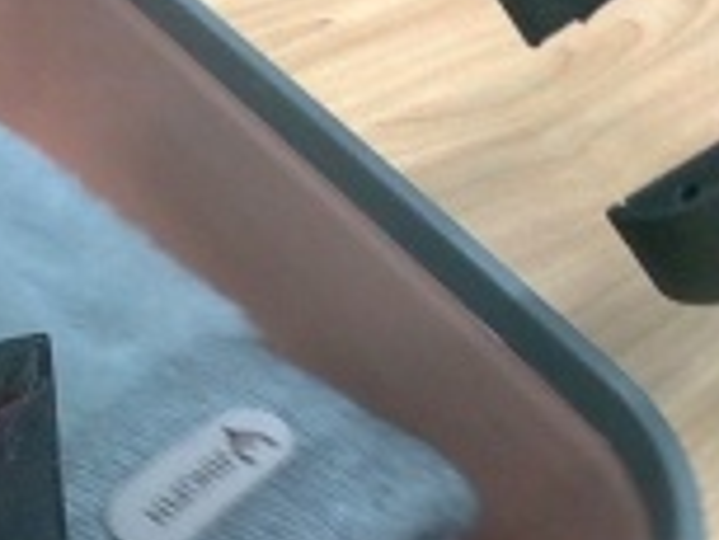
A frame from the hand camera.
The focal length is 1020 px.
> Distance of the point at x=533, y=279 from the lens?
321 mm.
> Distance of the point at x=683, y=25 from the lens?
441 mm.
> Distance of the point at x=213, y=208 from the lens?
247 mm.
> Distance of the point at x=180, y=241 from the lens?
263 mm.
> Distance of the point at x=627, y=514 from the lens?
169 mm.
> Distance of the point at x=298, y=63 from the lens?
381 mm.
